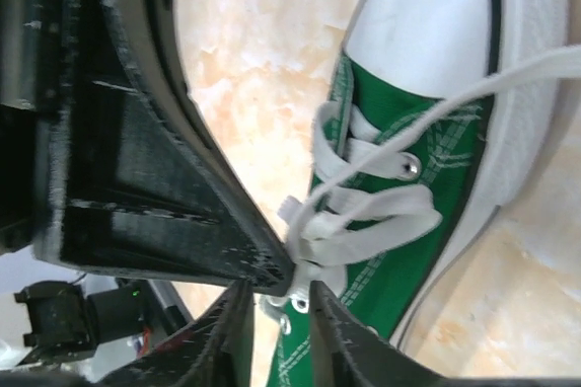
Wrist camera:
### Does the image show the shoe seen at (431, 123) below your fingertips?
no

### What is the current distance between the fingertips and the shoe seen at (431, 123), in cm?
7.4cm

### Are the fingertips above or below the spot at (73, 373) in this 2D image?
above

